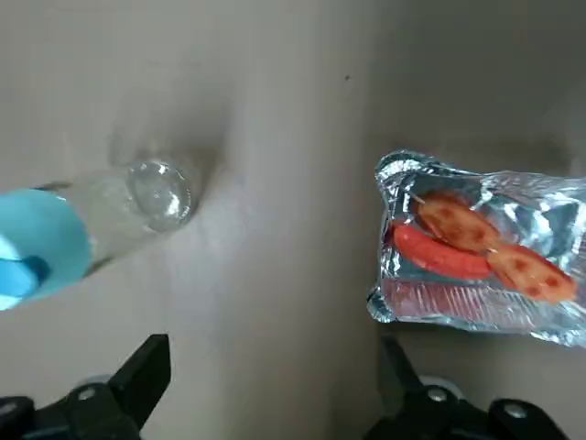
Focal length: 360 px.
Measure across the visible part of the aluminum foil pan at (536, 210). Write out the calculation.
Real span ≈ 16.0 cm
Edge pixels: (471, 330), (491, 174)
Span in pixels = √((491 - 471)² + (330 - 174)²) = 157 px
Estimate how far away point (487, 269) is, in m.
0.346
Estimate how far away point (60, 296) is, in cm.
43.5
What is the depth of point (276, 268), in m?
0.390
